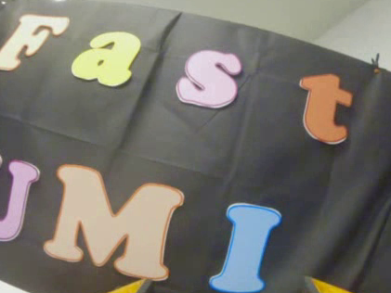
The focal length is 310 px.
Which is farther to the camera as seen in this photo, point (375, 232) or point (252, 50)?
point (252, 50)

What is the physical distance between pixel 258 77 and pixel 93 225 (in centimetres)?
73.9

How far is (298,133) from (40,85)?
83.7 centimetres

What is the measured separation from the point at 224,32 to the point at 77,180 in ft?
2.428

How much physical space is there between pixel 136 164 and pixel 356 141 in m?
0.701

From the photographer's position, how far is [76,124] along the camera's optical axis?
0.828 meters

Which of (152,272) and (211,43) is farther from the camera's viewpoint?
(211,43)

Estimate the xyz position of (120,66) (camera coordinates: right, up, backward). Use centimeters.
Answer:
(-24.2, 28.6, -89.0)

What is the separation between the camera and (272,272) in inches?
32.19

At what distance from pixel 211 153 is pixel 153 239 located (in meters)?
0.337

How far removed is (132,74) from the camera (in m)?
0.893

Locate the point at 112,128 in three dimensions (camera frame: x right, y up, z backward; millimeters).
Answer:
(-244, 61, -850)

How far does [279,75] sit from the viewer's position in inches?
37.51

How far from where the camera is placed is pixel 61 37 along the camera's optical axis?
0.874 m

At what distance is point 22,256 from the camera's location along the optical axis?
28.12 inches

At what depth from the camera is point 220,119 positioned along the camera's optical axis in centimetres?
92.1

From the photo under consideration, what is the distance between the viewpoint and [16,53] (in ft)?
2.788

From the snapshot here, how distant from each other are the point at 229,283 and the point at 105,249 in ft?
1.263

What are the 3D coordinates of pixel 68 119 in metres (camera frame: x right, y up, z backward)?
(-0.380, 0.093, -0.825)

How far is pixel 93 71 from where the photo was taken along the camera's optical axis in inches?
34.26
